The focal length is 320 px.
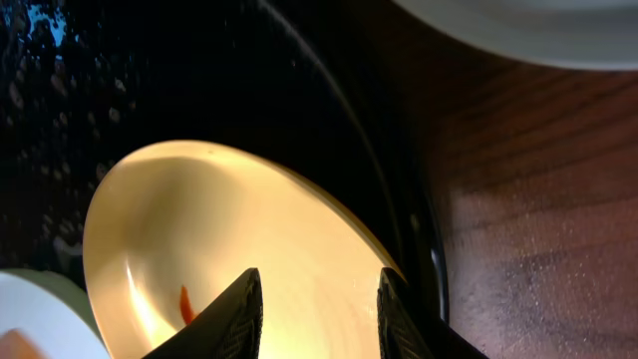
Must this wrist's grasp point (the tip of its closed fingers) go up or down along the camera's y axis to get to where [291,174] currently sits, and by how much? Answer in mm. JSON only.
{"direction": "up", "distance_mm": 36}

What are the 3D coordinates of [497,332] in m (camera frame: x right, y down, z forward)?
(0.074, 0.063, 0.130)

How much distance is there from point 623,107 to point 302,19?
0.347 feet

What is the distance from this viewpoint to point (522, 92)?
10.4cm

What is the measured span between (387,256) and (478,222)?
38mm

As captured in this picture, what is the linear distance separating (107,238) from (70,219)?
51mm

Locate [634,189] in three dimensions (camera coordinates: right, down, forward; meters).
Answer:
(0.101, 0.004, 0.102)

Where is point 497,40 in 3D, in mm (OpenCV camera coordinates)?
(55, -42, 98)

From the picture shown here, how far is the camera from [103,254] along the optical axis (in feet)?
0.551

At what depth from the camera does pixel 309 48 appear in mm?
116

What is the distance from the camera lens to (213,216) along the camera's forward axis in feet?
0.477

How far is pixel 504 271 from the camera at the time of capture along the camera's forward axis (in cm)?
12.2

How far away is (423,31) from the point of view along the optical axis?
10.8 centimetres

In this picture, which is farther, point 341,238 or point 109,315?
point 109,315

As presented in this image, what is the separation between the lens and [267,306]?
0.150 metres

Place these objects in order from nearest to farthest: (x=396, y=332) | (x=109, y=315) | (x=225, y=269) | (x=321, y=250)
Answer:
1. (x=396, y=332)
2. (x=321, y=250)
3. (x=225, y=269)
4. (x=109, y=315)

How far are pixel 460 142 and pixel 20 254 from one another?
0.931ft

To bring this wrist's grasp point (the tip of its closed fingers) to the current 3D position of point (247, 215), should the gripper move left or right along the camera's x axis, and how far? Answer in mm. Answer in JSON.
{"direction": "left", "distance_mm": 29}

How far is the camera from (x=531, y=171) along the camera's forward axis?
0.110 metres

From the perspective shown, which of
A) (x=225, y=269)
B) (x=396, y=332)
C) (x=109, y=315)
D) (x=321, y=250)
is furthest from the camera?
(x=109, y=315)

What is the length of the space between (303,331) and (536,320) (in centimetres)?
9.5

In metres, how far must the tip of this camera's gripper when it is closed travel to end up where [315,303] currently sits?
0.049

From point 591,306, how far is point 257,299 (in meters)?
0.119

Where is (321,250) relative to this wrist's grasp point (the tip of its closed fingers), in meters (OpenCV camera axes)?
(0.002, -0.006, 0.035)

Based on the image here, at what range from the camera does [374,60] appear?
0.377ft

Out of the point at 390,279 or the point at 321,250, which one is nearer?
the point at 390,279

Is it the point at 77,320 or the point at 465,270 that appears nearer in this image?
the point at 465,270
